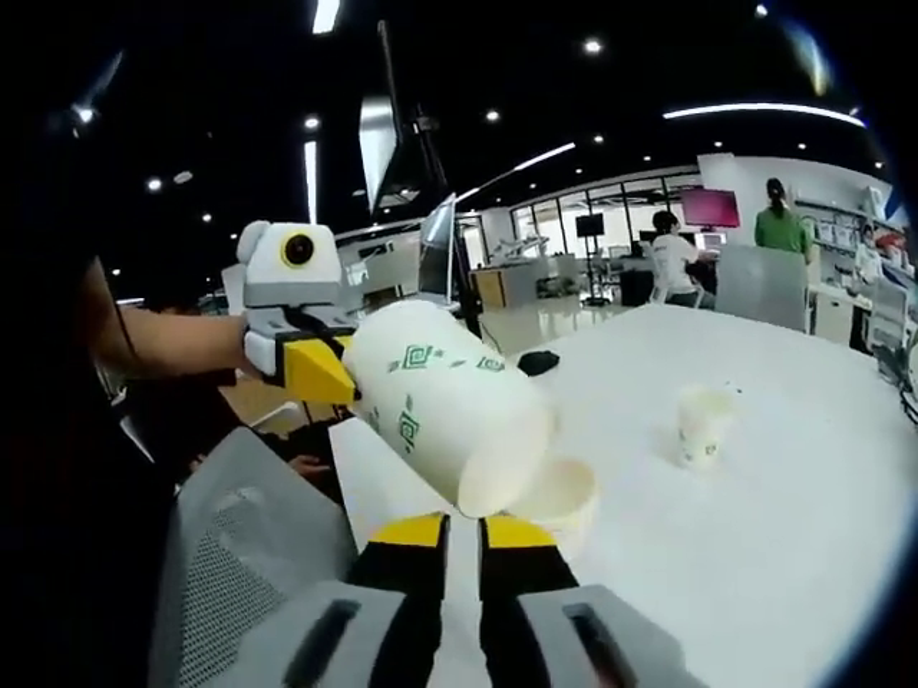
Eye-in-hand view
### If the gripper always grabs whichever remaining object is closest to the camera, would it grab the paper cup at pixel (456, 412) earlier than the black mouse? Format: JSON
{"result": "yes"}

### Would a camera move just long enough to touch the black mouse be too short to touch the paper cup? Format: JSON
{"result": "no"}

